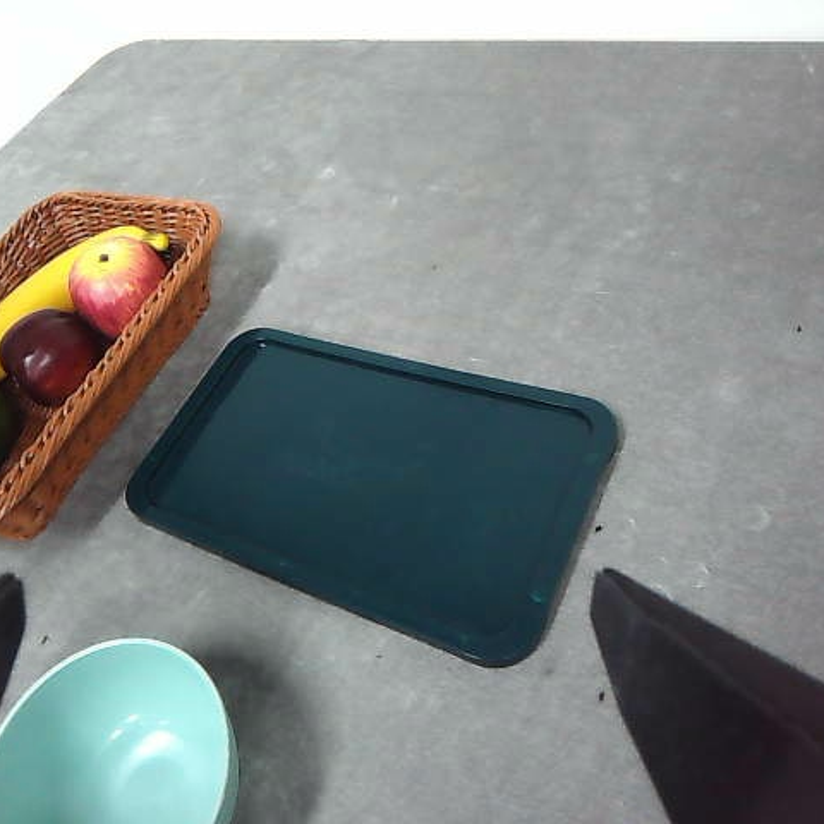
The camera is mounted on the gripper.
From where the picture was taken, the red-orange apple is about five hundred thirty millimetres away.
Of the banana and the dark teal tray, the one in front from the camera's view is the dark teal tray.
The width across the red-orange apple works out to sixty-eight millimetres.
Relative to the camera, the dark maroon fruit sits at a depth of five hundred sixteen millimetres.
